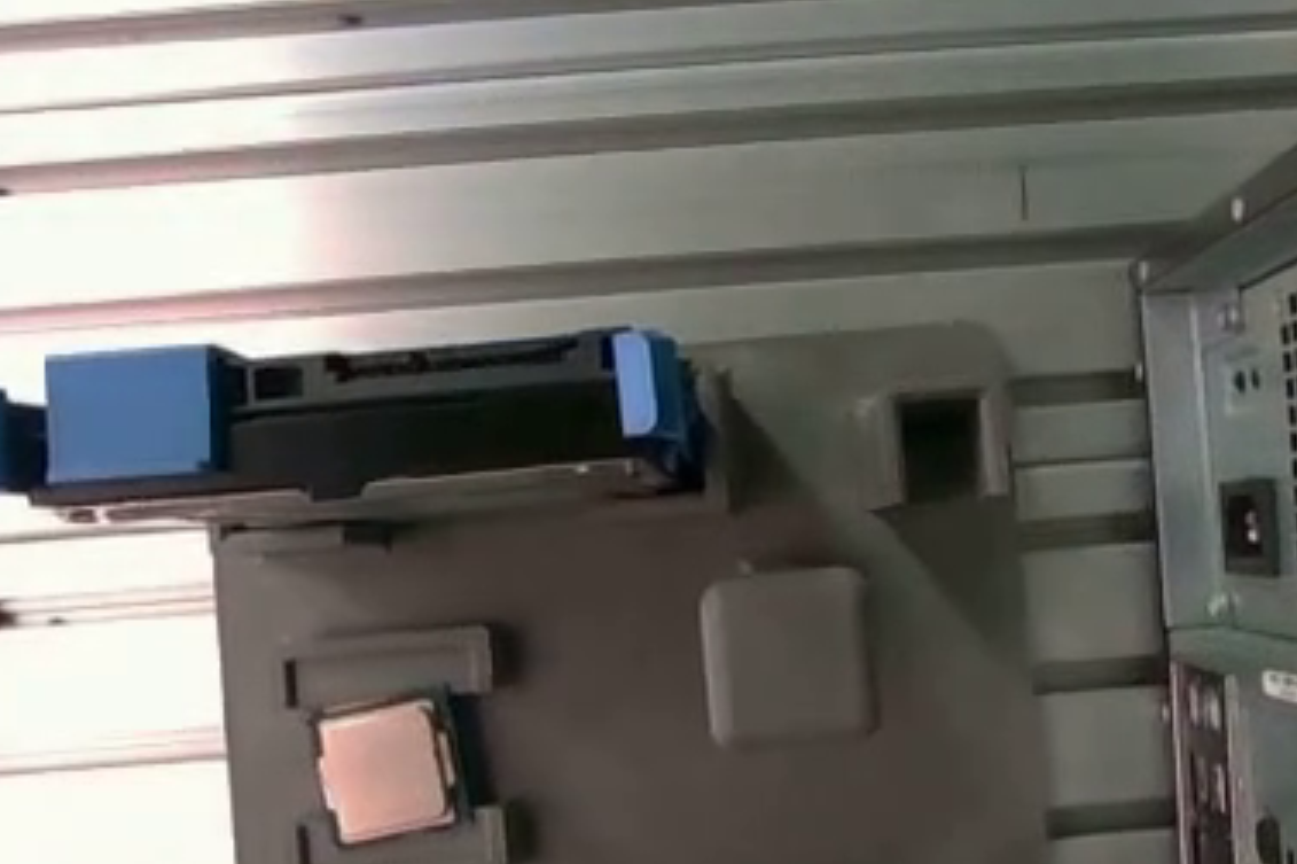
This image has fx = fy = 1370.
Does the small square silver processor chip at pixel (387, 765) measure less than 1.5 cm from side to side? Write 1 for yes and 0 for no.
0

